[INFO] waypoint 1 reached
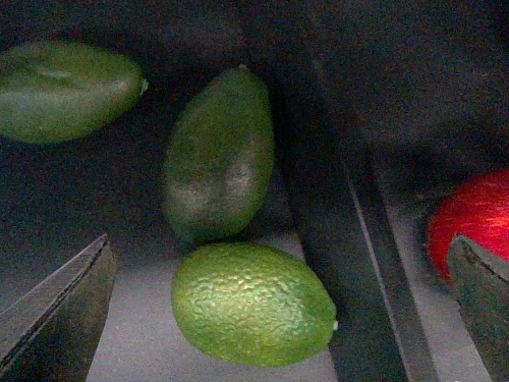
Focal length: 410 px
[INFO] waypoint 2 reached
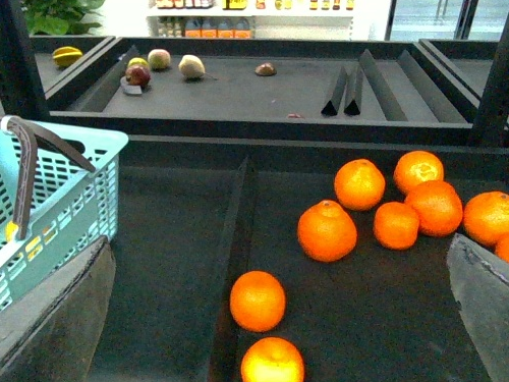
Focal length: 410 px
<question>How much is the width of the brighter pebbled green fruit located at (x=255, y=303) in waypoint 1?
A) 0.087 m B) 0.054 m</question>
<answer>B) 0.054 m</answer>
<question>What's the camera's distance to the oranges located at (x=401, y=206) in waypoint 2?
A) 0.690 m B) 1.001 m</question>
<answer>A) 0.690 m</answer>
